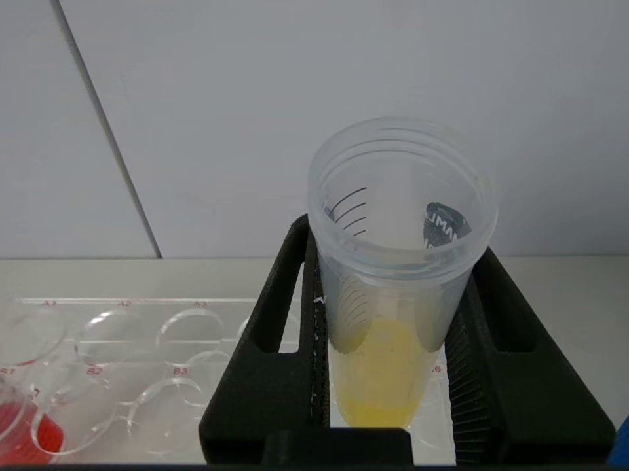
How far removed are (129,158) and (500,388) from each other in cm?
26.9

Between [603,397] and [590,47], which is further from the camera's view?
[603,397]

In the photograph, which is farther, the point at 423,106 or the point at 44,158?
the point at 44,158

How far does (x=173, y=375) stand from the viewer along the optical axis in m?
0.260

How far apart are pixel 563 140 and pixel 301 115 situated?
16.6 centimetres

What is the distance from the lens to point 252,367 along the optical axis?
0.258 feet

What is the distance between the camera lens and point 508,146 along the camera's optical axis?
265 millimetres

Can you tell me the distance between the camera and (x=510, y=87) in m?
0.239

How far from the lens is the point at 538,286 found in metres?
0.308

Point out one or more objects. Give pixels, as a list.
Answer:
- yellow tube [391,288]

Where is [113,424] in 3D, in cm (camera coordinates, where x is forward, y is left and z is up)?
(23.4, 10.7, -10.2)

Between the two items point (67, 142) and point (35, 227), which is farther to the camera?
point (35, 227)

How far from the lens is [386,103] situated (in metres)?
0.248

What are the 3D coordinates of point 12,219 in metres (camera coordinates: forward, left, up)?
(0.321, 0.216, 0.011)

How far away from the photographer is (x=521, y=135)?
0.849ft

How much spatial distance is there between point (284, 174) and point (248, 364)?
217 millimetres

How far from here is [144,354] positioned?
0.894 ft

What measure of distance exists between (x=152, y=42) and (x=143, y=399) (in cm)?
19.5
